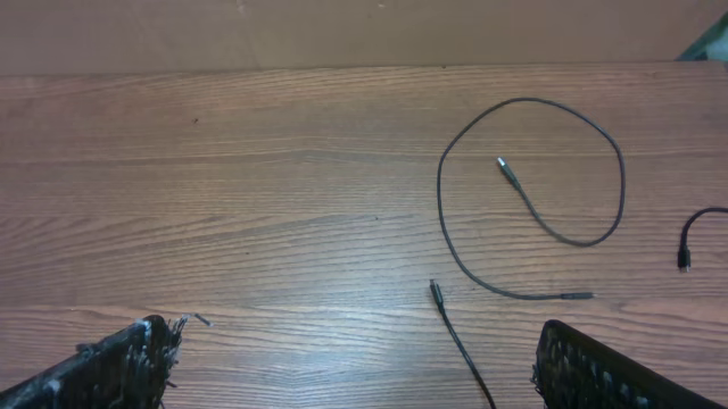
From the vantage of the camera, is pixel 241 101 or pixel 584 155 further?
pixel 241 101

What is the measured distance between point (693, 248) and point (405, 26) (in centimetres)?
48.1

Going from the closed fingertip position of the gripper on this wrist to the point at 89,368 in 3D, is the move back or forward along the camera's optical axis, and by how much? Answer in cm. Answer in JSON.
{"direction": "back", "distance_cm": 2.7}

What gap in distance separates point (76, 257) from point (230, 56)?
364 mm

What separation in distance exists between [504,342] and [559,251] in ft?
0.455

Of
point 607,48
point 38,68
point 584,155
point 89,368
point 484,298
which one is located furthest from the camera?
point 38,68

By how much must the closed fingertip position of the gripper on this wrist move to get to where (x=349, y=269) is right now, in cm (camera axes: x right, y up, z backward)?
(-1.4, -5.1, -37.8)

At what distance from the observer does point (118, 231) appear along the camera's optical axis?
1.652ft

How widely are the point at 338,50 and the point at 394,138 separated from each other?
0.166 m

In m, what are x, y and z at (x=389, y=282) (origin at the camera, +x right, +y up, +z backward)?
(0.036, -0.100, -0.464)

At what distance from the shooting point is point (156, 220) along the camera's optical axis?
50.8 centimetres

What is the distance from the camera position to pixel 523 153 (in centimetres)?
52.9

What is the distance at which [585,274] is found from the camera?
0.460m

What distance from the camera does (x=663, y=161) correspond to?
516mm

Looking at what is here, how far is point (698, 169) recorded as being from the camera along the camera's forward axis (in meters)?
0.510

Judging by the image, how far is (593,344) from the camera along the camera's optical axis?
77mm

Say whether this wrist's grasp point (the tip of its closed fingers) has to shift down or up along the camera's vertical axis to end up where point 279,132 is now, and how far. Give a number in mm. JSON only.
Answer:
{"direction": "up", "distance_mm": 141}

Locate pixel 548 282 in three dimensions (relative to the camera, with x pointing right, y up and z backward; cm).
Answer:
(23.5, -9.9, -45.8)

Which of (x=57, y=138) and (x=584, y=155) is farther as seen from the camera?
(x=57, y=138)

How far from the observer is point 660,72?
0.577 metres

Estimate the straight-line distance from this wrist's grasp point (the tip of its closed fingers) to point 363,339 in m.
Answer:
0.368

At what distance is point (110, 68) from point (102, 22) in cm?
10.0

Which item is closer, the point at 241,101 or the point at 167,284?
the point at 167,284

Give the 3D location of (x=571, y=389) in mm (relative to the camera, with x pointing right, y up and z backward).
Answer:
(47, -41, -81)

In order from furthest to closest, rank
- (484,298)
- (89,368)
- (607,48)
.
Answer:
(607,48), (484,298), (89,368)

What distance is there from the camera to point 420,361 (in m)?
0.428

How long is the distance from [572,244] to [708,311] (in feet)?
0.539
